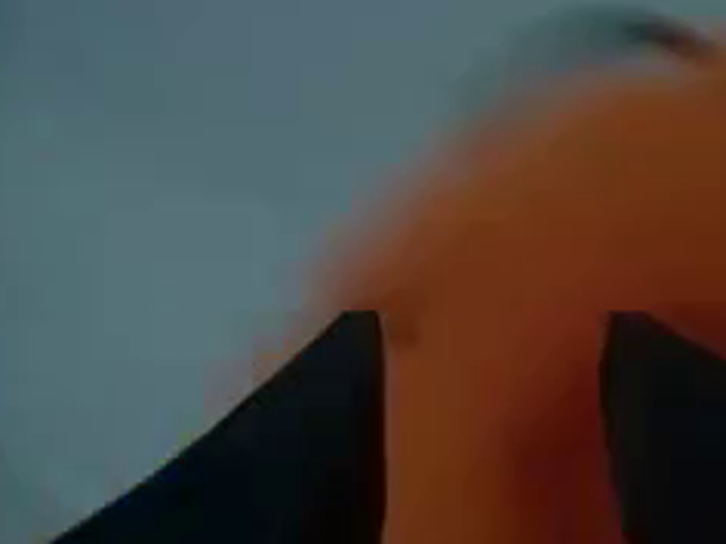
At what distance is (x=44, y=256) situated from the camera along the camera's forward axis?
1.054ft

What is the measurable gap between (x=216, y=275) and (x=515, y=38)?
11.3cm

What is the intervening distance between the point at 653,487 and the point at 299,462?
36mm

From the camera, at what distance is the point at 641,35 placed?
27.4cm

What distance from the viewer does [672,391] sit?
85 mm

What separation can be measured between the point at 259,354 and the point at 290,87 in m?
0.081

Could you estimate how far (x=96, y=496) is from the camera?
307 millimetres

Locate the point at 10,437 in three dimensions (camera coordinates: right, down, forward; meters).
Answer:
(-0.108, 0.050, 0.318)

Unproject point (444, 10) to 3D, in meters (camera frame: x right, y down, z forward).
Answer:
(0.025, -0.078, 0.292)

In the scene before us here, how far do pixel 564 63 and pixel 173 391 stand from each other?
150 millimetres

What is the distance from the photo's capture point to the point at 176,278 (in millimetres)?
308

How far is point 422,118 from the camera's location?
0.290 metres

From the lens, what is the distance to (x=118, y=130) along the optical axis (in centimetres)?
31.9

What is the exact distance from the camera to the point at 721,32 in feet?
0.879

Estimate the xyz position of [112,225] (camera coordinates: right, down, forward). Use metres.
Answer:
(-0.078, -0.015, 0.316)

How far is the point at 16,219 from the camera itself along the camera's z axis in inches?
12.81

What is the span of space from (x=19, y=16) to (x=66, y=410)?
132 mm
